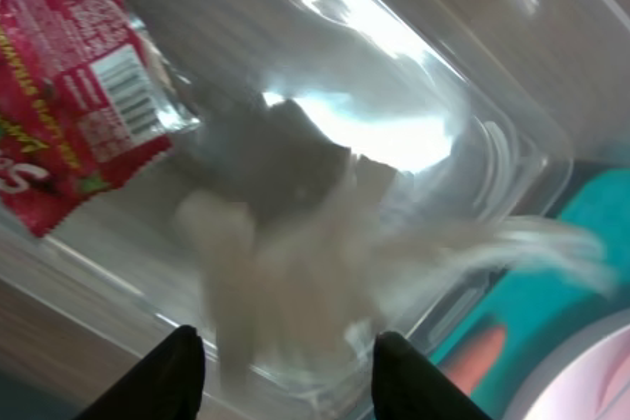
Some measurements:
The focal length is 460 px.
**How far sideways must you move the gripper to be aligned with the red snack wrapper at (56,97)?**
Best guess: 3.1 in to the left.

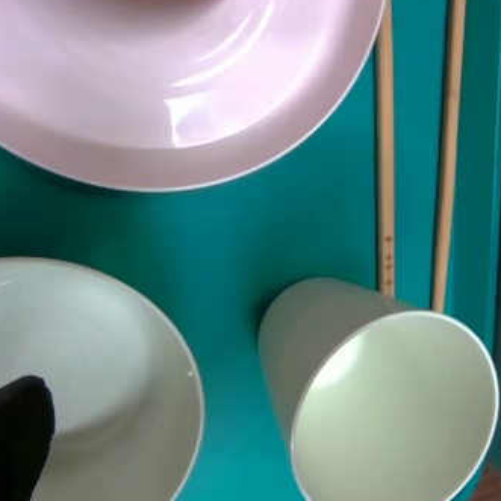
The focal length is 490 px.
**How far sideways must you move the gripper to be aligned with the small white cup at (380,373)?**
Best guess: 1.7 in to the right.

